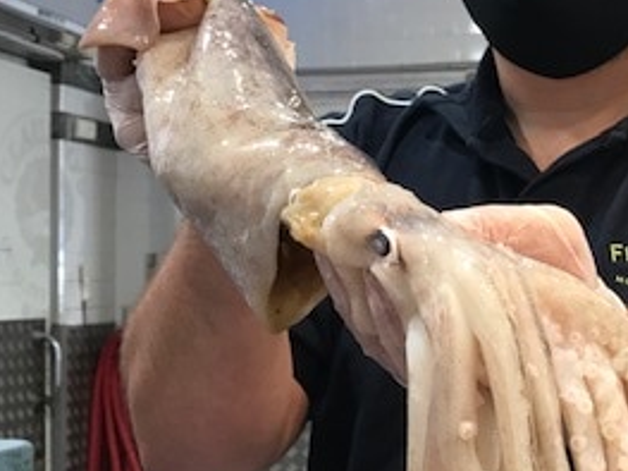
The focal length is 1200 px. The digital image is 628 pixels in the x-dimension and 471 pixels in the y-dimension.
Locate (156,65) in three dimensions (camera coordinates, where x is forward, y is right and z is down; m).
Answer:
(1.00, -0.13, -0.14)

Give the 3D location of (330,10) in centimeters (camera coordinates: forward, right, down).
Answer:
(553, 8, -104)

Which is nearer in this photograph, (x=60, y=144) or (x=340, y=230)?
(x=340, y=230)

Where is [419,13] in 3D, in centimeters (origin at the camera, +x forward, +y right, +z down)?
(539, 47, -101)

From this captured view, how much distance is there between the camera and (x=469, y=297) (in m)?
0.64

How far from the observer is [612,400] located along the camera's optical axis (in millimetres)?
644

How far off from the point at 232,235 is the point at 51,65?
4.45 m

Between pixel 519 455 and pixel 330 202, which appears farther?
pixel 330 202

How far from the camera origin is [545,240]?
2.52 ft

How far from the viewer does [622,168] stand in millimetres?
1346

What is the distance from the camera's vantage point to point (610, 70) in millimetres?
1430

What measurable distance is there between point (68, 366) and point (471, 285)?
15.0 feet

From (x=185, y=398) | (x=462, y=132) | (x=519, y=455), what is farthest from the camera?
(x=462, y=132)

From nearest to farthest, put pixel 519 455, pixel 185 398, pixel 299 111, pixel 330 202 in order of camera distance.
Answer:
pixel 519 455, pixel 330 202, pixel 299 111, pixel 185 398

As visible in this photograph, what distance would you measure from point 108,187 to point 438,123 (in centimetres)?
422

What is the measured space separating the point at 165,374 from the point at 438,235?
57cm

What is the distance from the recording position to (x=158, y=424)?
1.28m

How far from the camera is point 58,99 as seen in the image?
5.12m

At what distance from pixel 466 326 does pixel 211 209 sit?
28cm

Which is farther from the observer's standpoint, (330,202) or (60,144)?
(60,144)

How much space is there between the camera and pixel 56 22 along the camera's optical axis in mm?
4828

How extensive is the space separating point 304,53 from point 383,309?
493 cm

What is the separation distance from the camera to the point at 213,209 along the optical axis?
86cm
